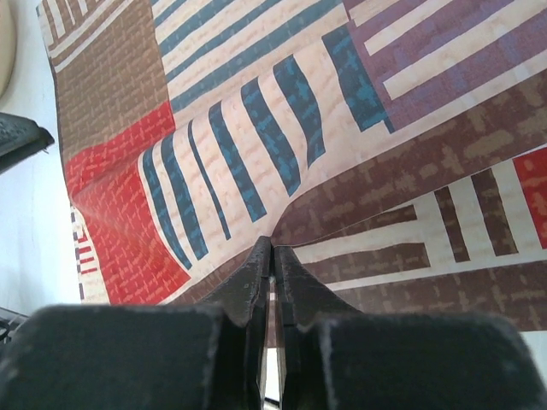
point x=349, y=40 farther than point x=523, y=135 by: 4.2 centimeters.
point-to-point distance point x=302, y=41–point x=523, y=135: 13.2 centimeters.
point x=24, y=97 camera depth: 41.1 centimeters.
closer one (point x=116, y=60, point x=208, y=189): Point x=208, y=189.
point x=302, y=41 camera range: 20.7 centimeters.
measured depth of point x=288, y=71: 20.8 centimeters.
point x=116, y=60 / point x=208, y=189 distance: 17.7 centimeters.
